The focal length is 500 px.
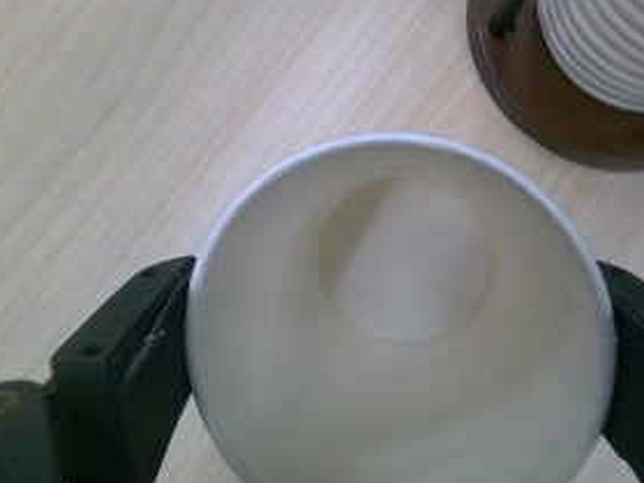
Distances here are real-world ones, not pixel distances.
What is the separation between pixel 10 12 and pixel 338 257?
0.492 ft

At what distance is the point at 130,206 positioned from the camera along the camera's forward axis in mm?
172

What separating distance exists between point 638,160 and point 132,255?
16.8 cm

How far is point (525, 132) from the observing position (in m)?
0.168

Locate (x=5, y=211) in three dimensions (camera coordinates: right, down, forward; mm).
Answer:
(-109, -10, 173)

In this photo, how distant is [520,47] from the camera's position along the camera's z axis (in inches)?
6.32

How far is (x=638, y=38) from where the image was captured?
4.99 inches

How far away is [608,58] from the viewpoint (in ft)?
0.459

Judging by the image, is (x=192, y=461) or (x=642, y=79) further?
(x=192, y=461)

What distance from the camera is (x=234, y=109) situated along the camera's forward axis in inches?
6.81

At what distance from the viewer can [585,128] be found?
6.23 inches

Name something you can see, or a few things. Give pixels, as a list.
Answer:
- white paper cup [402, 333]

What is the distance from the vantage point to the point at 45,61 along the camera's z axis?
17.6 centimetres

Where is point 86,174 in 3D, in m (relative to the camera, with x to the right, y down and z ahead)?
(-0.081, -0.023, 0.173)

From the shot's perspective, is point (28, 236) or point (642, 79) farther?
point (28, 236)

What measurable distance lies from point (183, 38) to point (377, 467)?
0.152m

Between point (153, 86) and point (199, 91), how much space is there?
0.016 metres
